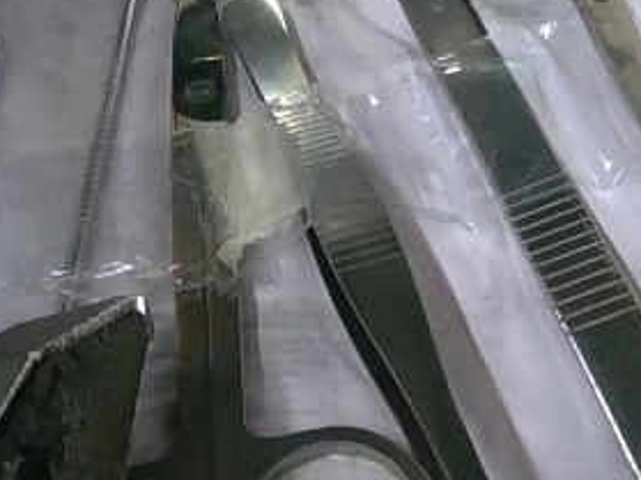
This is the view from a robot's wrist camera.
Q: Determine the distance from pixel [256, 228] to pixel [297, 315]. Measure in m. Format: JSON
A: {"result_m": 0.015}
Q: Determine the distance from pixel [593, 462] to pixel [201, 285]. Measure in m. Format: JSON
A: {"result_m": 0.049}
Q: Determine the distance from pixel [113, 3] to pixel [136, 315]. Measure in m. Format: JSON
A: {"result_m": 0.076}
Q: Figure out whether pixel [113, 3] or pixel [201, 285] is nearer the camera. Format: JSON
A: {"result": "pixel [201, 285]"}
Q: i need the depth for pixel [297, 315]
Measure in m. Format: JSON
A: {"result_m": 0.104}
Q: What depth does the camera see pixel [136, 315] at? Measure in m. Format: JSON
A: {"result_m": 0.096}
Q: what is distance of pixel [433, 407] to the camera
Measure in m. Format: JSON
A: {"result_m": 0.093}
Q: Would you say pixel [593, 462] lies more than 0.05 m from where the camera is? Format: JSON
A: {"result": true}
